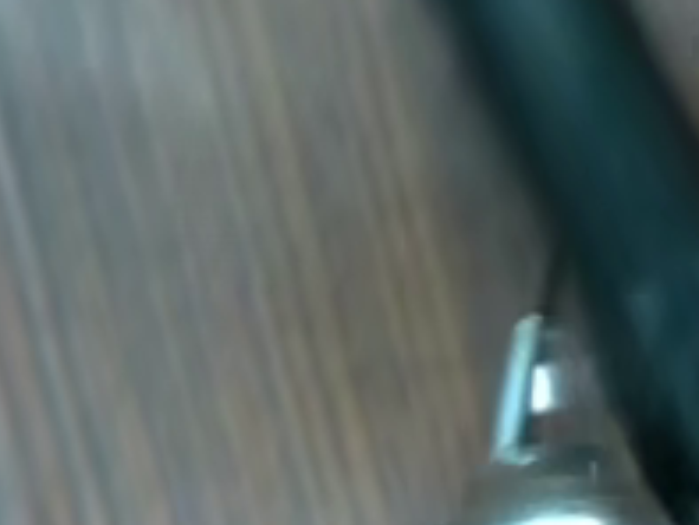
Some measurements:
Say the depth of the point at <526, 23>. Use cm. about 10.2 cm
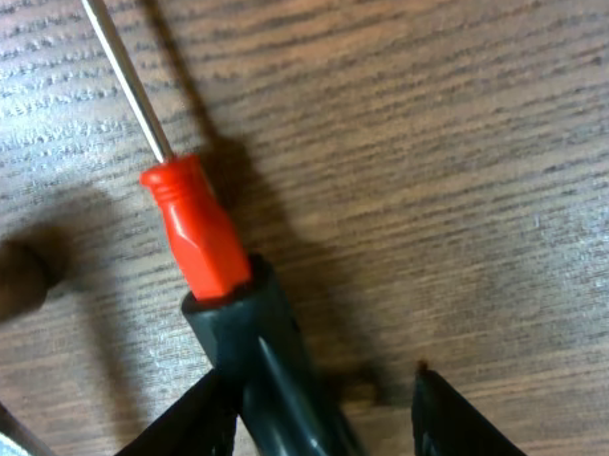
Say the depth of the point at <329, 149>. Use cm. about 7.6 cm
